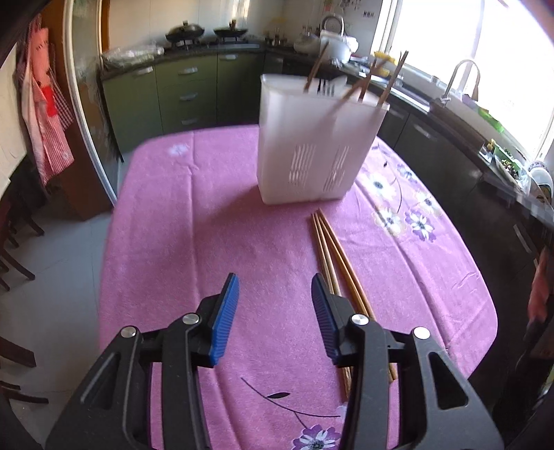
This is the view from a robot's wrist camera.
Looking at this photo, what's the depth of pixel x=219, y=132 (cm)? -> I'd estimate 40 centimetres.
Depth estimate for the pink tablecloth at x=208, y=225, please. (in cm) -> Depth: 26 centimetres.
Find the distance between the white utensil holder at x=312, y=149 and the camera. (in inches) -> Around 9 inches.
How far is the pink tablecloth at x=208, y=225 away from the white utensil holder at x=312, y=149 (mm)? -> Best guess: 154 millimetres.
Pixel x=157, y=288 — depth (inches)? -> Estimated at 8 inches.
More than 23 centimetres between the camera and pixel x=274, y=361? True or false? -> False
